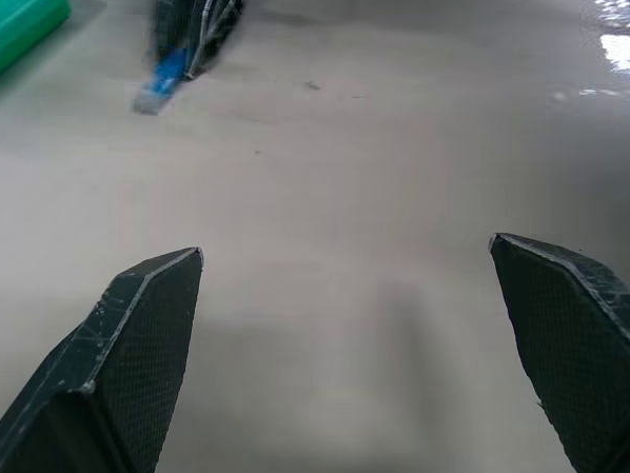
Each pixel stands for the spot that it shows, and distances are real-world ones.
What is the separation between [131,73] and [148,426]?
0.580 ft

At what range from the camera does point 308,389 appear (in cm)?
11.5

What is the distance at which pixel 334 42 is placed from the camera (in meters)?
0.21

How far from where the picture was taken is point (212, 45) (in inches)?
8.07

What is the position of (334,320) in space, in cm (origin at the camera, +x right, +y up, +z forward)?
(0.6, -2.6, 12.8)

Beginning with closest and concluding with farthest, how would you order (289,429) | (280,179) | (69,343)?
(69,343) → (289,429) → (280,179)

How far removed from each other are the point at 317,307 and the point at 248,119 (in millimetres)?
91

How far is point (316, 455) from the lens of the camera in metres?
0.11

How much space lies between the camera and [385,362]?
12.0 cm

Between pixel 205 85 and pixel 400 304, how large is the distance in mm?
133

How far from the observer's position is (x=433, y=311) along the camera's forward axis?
0.419ft

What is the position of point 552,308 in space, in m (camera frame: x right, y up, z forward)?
(0.043, -0.013, 0.076)

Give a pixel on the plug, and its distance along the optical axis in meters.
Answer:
(160, 81), 0.191 meters

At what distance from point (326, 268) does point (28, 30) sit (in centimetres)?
19.9

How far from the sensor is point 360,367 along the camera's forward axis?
0.12 meters

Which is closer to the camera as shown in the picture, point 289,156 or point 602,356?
point 602,356

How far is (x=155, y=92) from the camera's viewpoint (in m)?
0.19

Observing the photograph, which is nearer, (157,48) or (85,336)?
(85,336)
